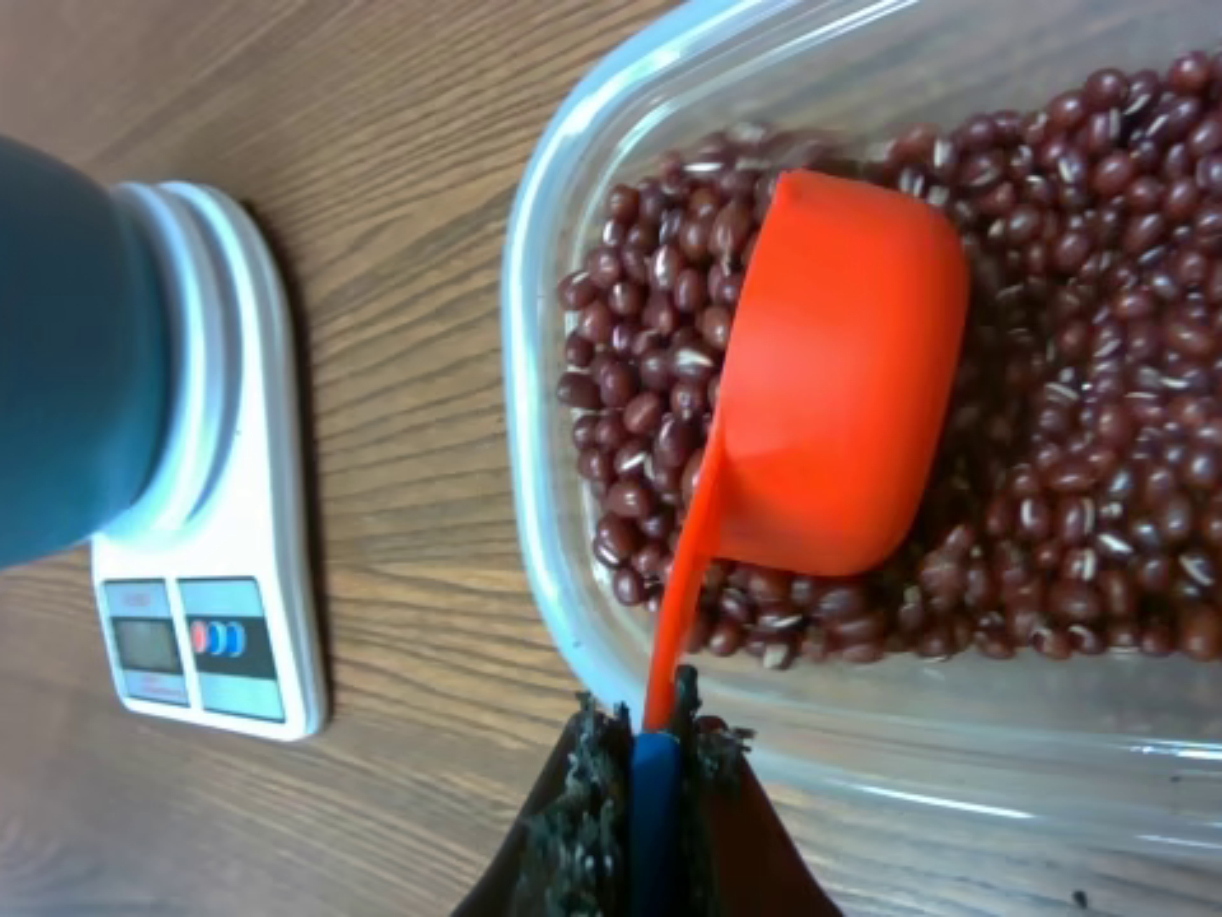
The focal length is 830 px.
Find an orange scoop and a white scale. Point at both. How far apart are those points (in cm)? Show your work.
Orange scoop: at (846, 329), depth ≈ 11.3 cm
White scale: at (202, 564), depth ≈ 31.7 cm
Difference in the image plane ≈ 21.4 cm
Depth difference = 31.7 - 11.3 = 20.4 cm
Straight-line distance = √(difference in the image plane² + depth difference²) = √(21.4² + 20.4²) = 29.6 cm
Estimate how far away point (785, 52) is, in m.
0.122
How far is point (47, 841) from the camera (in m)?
0.473
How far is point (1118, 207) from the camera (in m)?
0.134
